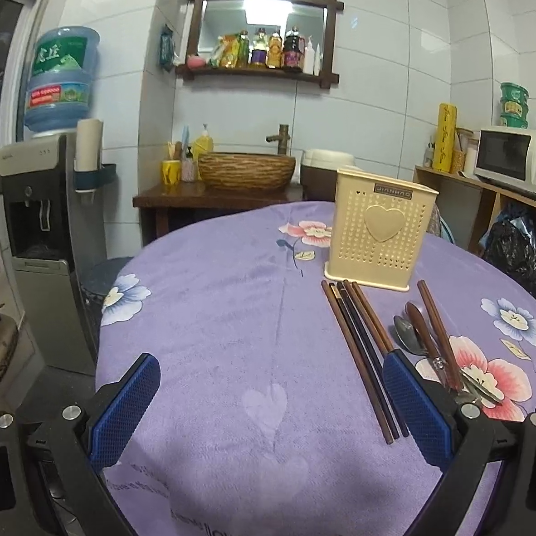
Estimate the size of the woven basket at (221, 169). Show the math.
Real span ≈ 35.0 cm
Edges: (198, 169), (293, 172)
Apparent span = √((293 - 198)² + (172 - 169)²) = 95 px
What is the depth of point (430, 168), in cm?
119.4
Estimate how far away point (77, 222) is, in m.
0.761
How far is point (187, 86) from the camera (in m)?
1.089
